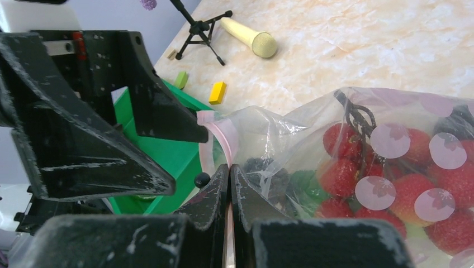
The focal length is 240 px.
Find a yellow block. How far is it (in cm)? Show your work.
Position in the image: (218, 91)
Edges: (213, 104), (221, 81)
Size in the image = sqrt((221 - 213)^2 + (104 - 81)^2) = 24 px
True size ≈ 5.4 cm
Depth = focal length * true size / size in the image = 240 * 5.4 / 24 = 54.0 cm
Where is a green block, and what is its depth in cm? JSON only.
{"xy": [181, 79], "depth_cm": 60.7}
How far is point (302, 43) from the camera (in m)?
0.469
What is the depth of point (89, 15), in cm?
65.5
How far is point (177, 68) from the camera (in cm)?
67.1
